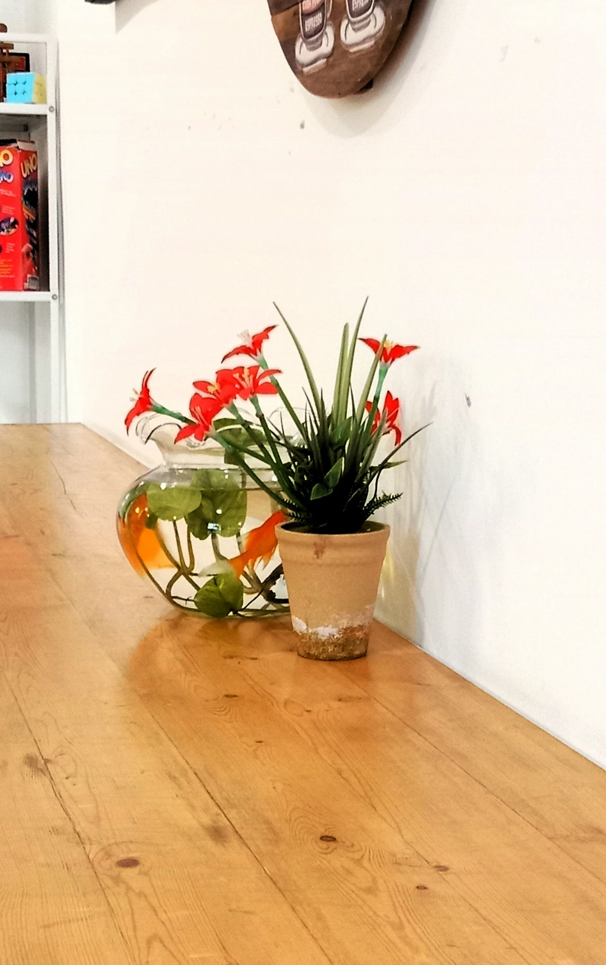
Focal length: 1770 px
viewer distance to the round glass vase near (204, 531) ... 154 cm
viewer distance to the terracotta pot near (332, 588) ... 144 cm
camera-to-potted plant near (310, 479) distance ... 146 cm
the spiky green plant near (320, 446) camera depth ... 145 cm
the point at (225, 714) depth from viewpoint ... 136 cm
lens-to-point at (44, 824) distance ... 118 cm
distance camera to the point at (316, 4) ... 165 cm
